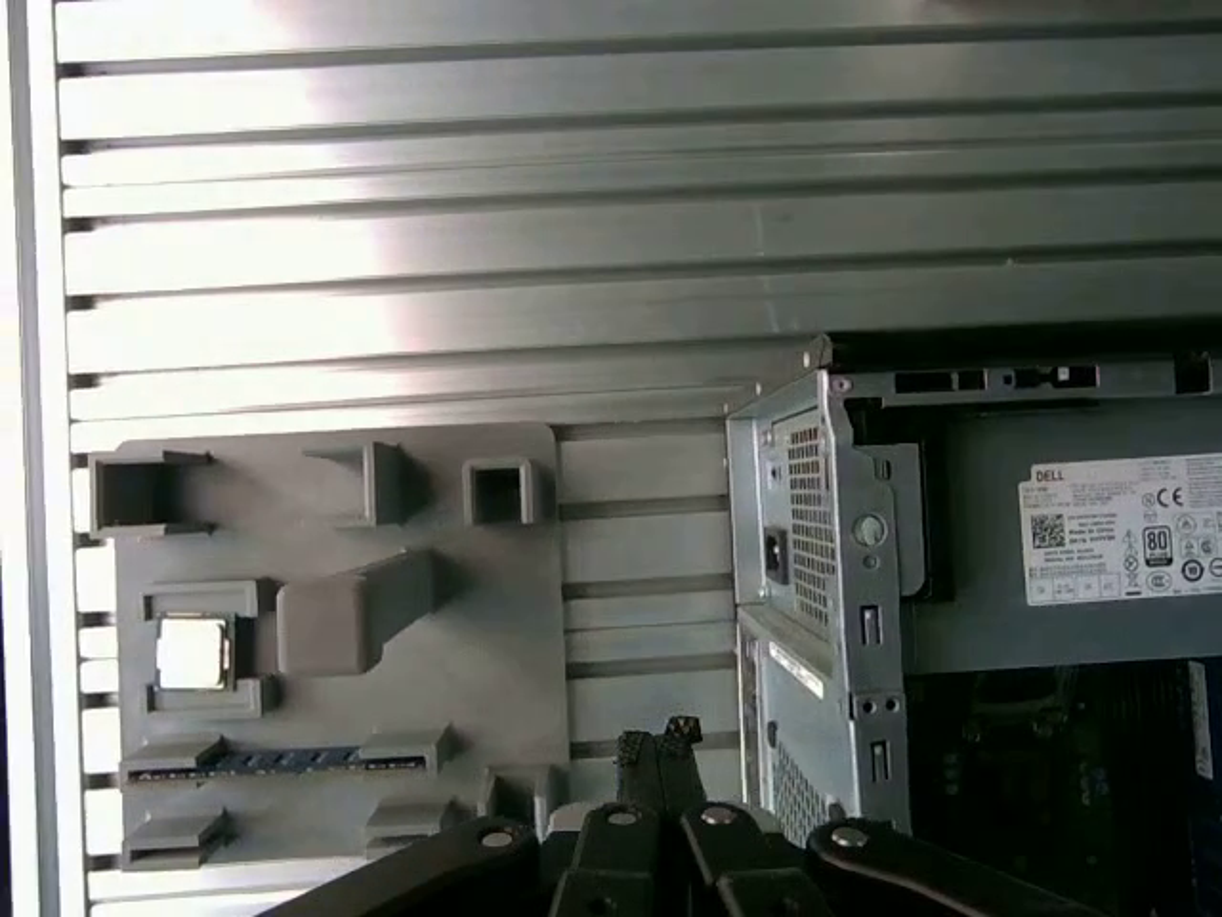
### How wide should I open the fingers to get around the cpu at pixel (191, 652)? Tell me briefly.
The width across the cpu at pixel (191, 652) works out to 3.3 centimetres.

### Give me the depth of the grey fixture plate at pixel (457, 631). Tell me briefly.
Looking through the camera, the grey fixture plate at pixel (457, 631) is about 37.3 centimetres away.

